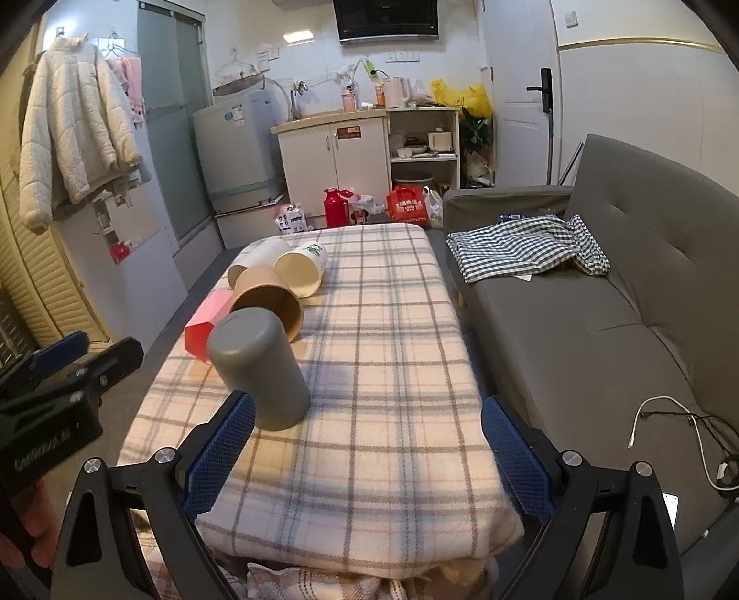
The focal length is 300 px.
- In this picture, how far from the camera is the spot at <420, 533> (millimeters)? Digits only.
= 162
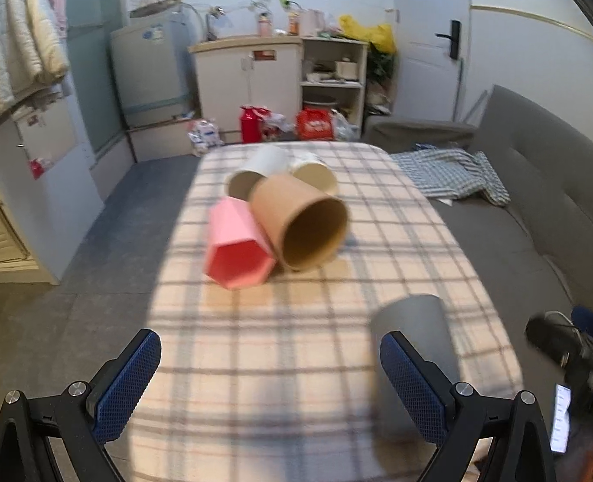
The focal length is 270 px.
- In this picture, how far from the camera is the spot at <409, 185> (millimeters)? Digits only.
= 450
